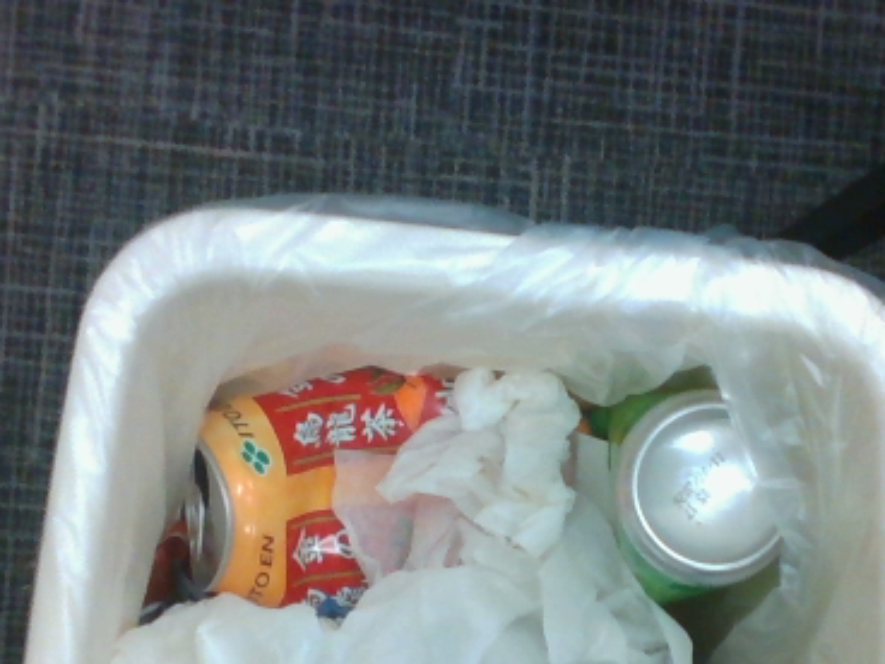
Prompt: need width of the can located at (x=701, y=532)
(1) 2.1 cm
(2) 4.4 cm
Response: 2

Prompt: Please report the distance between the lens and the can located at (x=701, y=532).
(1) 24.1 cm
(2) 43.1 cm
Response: 2

